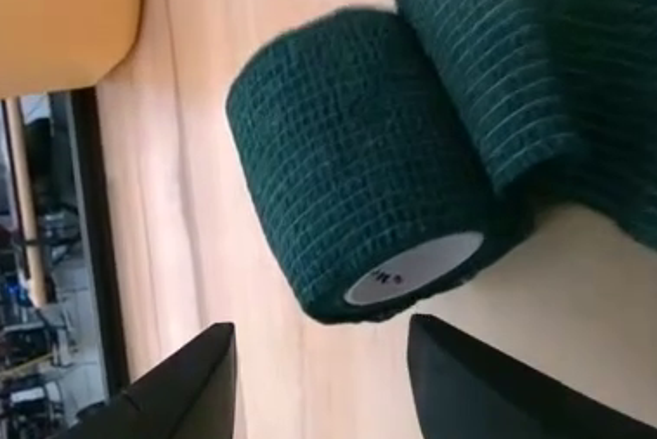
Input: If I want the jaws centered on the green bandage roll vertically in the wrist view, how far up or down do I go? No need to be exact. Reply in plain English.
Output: In the end effector's frame, the green bandage roll's up/down displacement from the approach line is 4 cm up.
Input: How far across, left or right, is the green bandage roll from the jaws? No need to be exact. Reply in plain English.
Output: Compared with the fingertips, the green bandage roll sits off to the side by 1 cm right.
